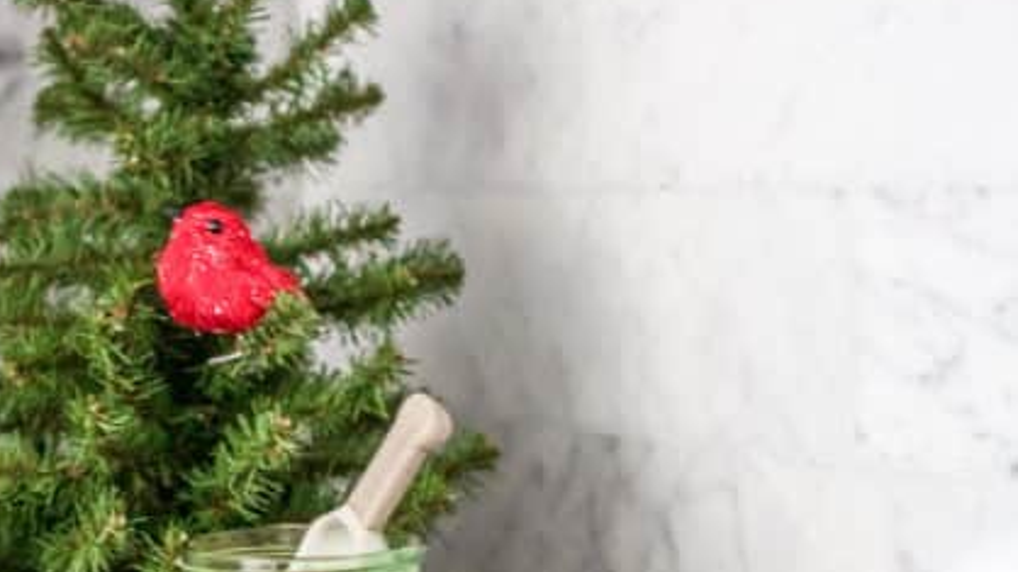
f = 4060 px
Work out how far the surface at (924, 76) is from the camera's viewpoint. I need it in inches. about 55.7 inches
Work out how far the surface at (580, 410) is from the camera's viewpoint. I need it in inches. about 62.8 inches
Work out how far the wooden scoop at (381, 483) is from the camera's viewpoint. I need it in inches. about 54.7 inches
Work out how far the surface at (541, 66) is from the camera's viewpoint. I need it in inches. about 63.4 inches
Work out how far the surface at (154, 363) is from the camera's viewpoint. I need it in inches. about 57.4 inches
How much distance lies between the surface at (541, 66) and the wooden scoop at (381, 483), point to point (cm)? about 28.2 centimeters
